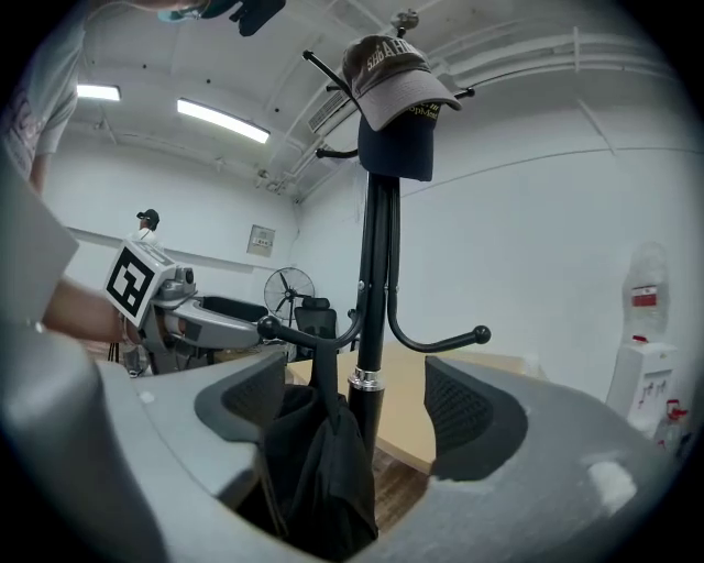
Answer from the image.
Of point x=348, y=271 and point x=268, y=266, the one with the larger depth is point x=268, y=266.
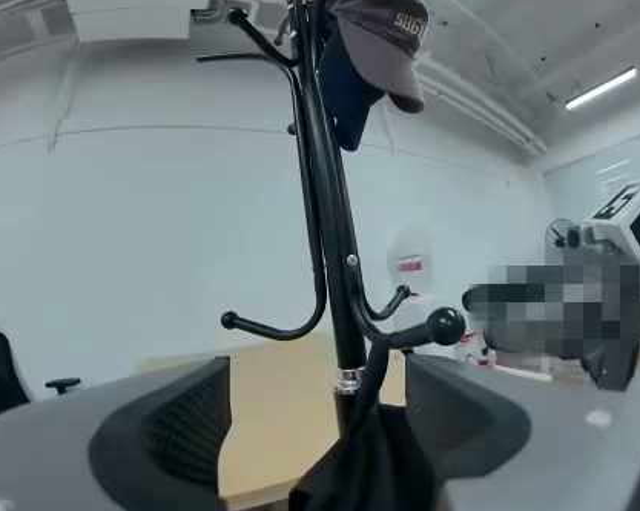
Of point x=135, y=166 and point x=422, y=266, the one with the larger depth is point x=422, y=266.
